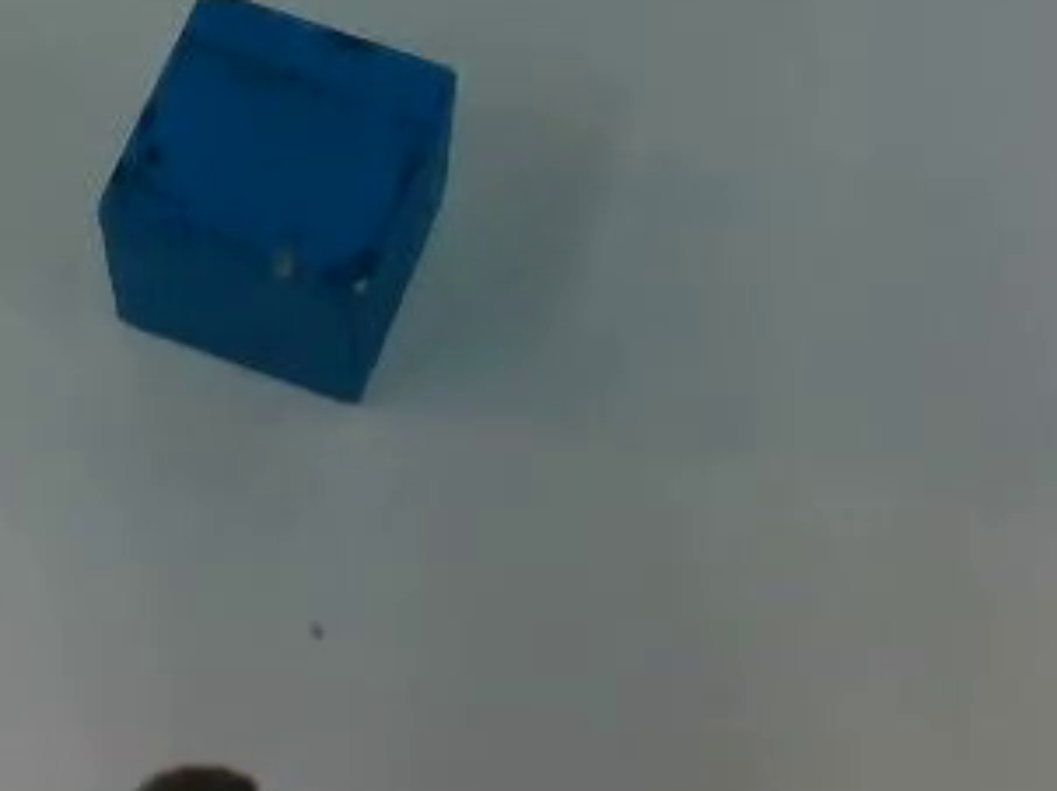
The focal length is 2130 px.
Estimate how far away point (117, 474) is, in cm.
40.1
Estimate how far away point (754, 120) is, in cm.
43.6
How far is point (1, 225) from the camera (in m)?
0.42
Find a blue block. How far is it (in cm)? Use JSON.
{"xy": [278, 187], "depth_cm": 37.0}
